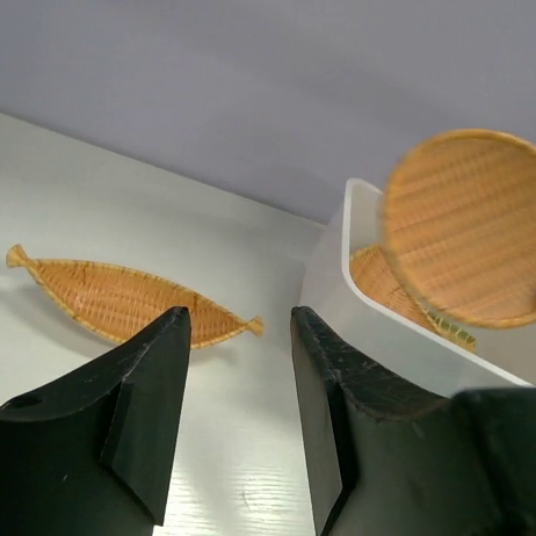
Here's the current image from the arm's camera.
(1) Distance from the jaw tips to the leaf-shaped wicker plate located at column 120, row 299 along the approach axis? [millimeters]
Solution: 220 mm
